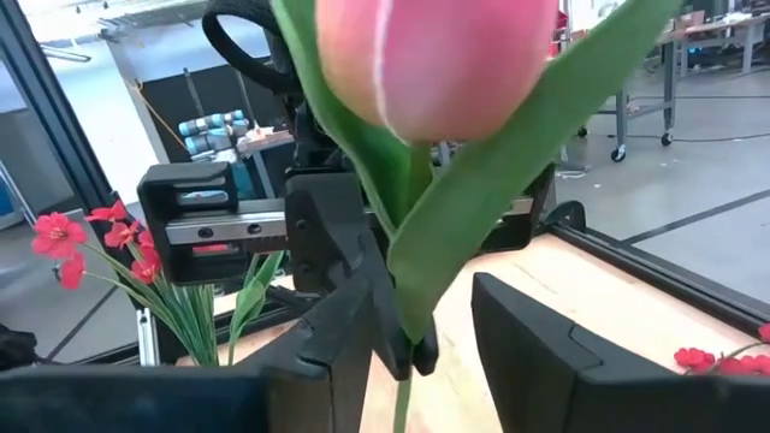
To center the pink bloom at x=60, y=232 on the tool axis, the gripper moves 253mm left and 55mm down.
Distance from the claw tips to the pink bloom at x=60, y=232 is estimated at 308mm.
